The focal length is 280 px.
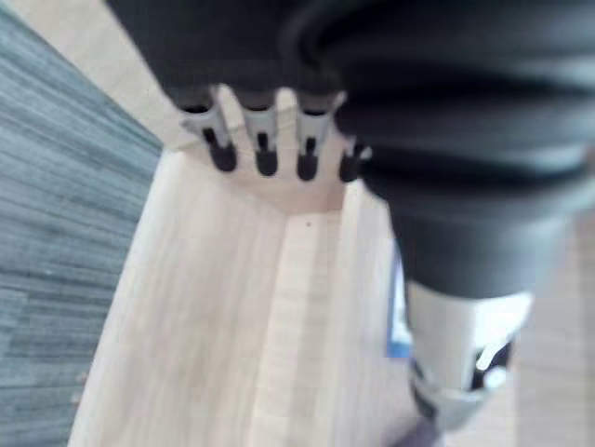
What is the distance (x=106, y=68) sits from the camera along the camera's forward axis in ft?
1.338

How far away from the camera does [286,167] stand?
532 mm

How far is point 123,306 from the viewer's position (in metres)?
0.487

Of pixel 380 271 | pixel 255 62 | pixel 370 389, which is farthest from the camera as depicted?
pixel 380 271

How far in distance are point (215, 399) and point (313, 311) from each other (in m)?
0.276

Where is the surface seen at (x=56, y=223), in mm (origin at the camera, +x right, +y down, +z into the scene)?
(-393, -11, 445)

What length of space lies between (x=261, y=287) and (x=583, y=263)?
1.998 ft

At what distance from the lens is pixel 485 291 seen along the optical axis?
6.5 centimetres

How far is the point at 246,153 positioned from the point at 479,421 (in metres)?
0.581

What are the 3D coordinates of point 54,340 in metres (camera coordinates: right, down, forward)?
(-0.393, 0.174, 0.440)

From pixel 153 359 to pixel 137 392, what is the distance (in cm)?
5.3

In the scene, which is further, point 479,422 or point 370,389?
point 479,422

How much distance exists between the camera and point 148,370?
19.26 inches

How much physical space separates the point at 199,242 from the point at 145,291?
0.131 m

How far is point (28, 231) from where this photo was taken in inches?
16.47

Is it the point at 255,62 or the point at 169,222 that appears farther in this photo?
the point at 169,222

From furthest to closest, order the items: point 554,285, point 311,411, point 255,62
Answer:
point 311,411, point 554,285, point 255,62

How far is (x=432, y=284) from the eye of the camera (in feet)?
0.234

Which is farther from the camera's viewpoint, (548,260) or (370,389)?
(370,389)

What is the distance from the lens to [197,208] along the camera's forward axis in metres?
0.568

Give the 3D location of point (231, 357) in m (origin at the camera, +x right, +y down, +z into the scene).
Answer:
(-0.164, 0.283, 0.627)

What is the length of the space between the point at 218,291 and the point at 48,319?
27.0 centimetres

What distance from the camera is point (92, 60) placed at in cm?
40.3
